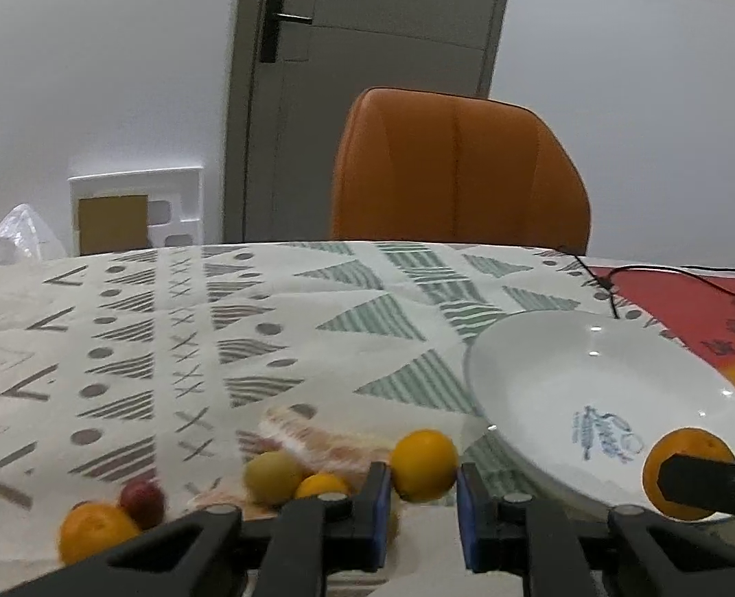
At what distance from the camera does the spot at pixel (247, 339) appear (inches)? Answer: 13.9 inches.
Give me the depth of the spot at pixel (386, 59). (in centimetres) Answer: 159.0 centimetres.
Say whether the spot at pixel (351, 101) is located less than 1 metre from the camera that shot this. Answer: No.
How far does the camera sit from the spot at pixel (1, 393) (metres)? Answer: 0.271 metres.
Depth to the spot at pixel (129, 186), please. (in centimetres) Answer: 152.3 centimetres.
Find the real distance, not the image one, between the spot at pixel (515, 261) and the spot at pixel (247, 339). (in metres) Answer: 0.326 metres.
